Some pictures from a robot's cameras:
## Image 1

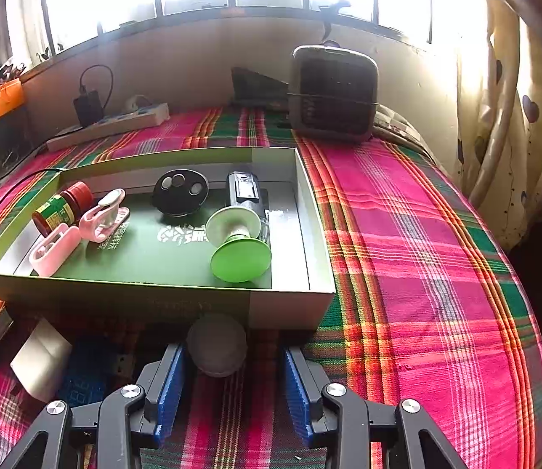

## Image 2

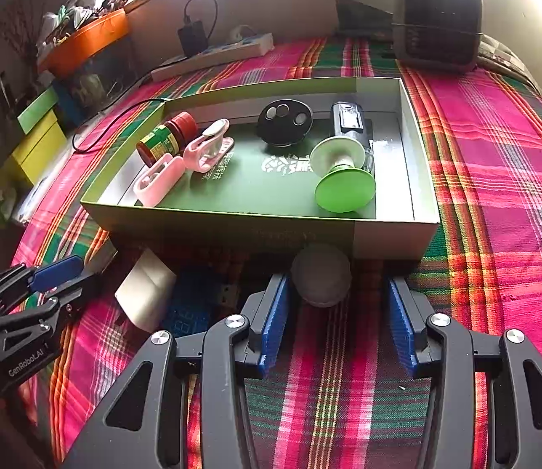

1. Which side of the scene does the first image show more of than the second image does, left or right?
right
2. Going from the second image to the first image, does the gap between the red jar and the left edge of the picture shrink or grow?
shrink
